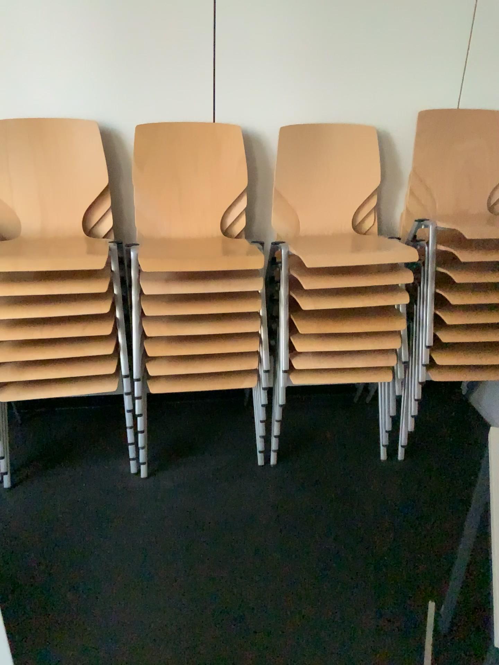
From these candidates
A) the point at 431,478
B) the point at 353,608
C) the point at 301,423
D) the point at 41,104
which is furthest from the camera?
the point at 301,423

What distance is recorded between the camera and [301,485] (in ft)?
7.23

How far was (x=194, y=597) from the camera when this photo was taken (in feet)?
5.64

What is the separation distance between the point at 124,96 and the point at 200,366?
1.06 meters

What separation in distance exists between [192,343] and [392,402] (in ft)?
3.14

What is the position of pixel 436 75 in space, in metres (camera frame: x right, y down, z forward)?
(0.75, -1.00, 2.20)

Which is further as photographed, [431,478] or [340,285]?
[431,478]

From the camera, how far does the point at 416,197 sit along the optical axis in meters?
2.26

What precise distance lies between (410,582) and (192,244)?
1339mm

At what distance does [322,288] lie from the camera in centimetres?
194

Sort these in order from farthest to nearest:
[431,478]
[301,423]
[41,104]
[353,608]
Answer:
[301,423]
[431,478]
[41,104]
[353,608]

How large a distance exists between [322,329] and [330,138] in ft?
2.58

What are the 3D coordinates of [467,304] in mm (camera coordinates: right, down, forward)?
(804, -78, 2023)

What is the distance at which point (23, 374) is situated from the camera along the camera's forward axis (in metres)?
1.93

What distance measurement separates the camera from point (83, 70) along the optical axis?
203cm

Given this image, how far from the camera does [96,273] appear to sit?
1.88 meters

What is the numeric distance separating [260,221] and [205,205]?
0.30 metres

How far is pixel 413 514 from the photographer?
208 cm

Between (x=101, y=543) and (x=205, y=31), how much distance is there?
1868mm

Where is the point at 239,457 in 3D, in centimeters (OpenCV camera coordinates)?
(-4, 56, 236)

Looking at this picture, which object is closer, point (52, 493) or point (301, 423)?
point (52, 493)

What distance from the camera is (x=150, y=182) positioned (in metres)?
2.11

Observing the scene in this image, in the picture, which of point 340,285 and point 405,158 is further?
point 405,158
